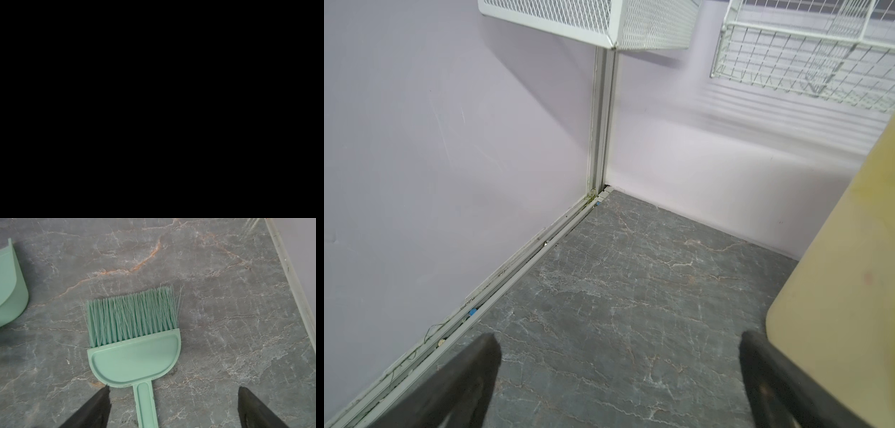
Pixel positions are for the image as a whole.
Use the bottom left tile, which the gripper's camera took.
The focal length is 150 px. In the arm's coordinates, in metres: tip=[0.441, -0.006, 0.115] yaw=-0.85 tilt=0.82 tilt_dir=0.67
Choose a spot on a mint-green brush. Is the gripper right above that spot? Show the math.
Mint-green brush: at (133, 344)
Spot straight below the gripper: (167, 382)
Gap right in the image ≈ -0.046 m
Gap up in the image ≈ 0.044 m
Image right, in the arm's axes = (cos(yaw), sin(yaw)) = (cos(-0.85), sin(-0.85)) = (0.660, -0.751)
Image up, in the arm's axes = (-sin(yaw), cos(yaw)) = (0.751, 0.660)
Move = gap right × image right + gap up × image up = -0.046 × (0.660, -0.751) + 0.044 × (0.751, 0.660) = (0.003, 0.064) m
New position = tip + move = (0.441, -0.006) + (0.003, 0.064) = (0.444, 0.058) m
Length of the move = √(0.003² + 0.064²) = 0.064 m
Lined up (within 0.02 m)? 0.064 ≥ 0.02, so no
